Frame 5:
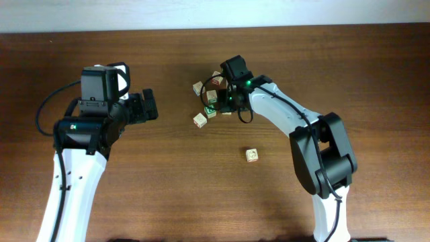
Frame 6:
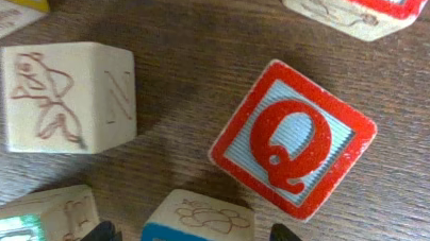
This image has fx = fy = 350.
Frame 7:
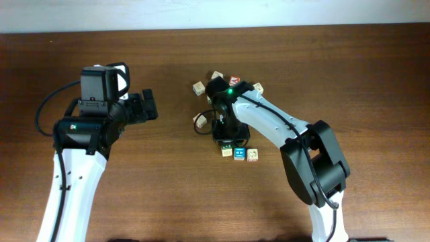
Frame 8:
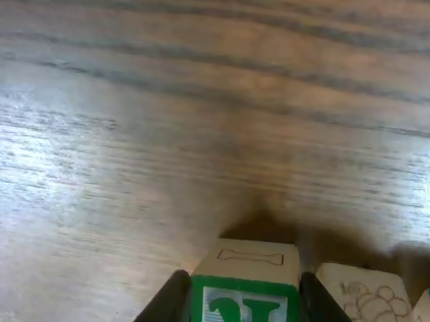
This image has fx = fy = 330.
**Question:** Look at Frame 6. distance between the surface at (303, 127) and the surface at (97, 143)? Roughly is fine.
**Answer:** Between the surface at (303, 127) and the surface at (97, 143), the distance is 54 mm.

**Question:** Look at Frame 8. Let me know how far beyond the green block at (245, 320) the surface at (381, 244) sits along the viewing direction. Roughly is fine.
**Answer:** The camera's distance to the surface at (381, 244) is greater than its distance to the green block at (245, 320) by 24 mm.

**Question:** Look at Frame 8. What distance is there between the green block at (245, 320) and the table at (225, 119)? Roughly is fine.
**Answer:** From the green block at (245, 320) to the table at (225, 119) it is 54 mm.

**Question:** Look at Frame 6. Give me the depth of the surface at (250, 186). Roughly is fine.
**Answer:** The surface at (250, 186) is at a depth of 87 mm.

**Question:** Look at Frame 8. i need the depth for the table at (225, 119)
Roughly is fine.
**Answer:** In camera coordinates, the table at (225, 119) has a depth of 95 mm.

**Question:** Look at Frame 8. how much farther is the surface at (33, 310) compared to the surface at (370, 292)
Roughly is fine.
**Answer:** Depth-wise, the surface at (33, 310) exceeds the surface at (370, 292) by 71 mm.

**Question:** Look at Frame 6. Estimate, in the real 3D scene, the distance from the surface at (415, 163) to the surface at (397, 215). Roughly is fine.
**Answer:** The estimated distance from the surface at (397, 215) to the surface at (415, 163) is 18 mm.

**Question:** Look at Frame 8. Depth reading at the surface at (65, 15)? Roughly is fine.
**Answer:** The distance from the camera to the surface at (65, 15) comes out to 90 mm.

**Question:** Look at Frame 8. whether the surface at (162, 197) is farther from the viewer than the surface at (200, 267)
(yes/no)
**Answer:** yes

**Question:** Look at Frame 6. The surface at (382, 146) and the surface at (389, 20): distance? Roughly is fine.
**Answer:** The distance from the surface at (382, 146) to the surface at (389, 20) is 46 mm.

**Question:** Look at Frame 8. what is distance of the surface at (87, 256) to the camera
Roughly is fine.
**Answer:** Seen from the camera, the surface at (87, 256) lies at a depth of 141 mm.

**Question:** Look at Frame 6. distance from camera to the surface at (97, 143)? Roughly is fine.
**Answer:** The camera depth at the surface at (97, 143) is 94 mm.

